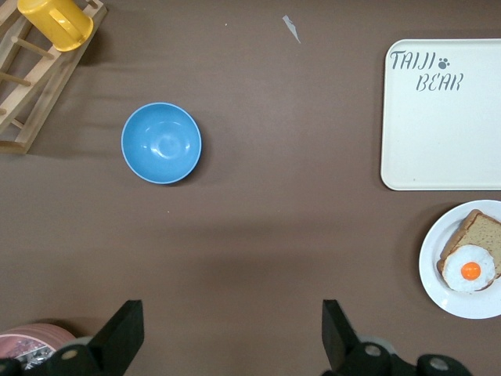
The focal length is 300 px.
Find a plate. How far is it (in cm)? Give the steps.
Pixel: (442, 82)
Edges: (440, 39), (440, 189)
Apparent span = 189 - 39 = 150 px
Actual span ≈ 26.8 cm
Depth = focal length * actual span / apparent span = 300 * 26.8 / 150 = 53.6 cm
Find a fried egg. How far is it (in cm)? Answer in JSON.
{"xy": [468, 272], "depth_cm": 53.9}
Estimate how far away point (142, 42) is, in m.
0.539
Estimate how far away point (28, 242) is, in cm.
57.8
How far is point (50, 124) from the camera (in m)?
0.555
